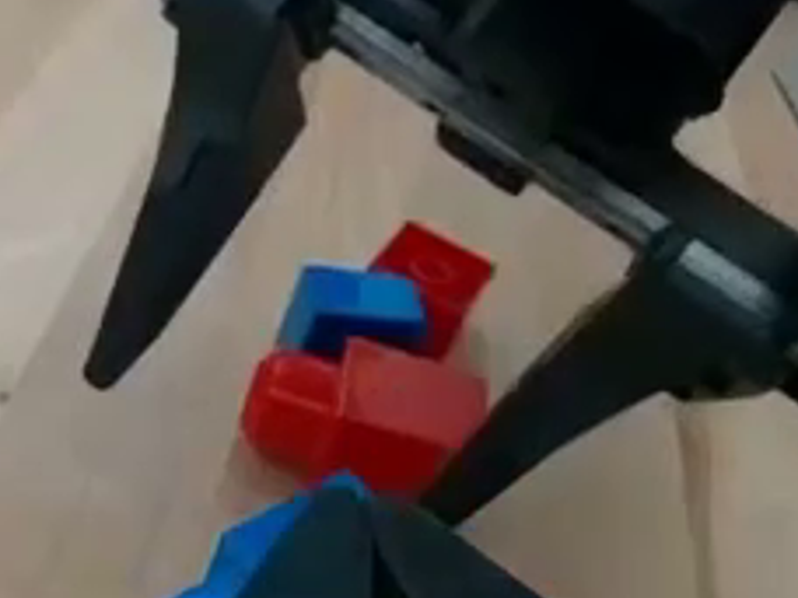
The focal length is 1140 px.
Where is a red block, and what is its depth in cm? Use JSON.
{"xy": [421, 257], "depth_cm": 33.6}
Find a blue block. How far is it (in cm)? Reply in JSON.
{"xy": [351, 302], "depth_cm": 29.8}
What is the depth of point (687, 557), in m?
0.309
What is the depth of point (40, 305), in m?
0.310
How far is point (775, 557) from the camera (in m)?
0.318
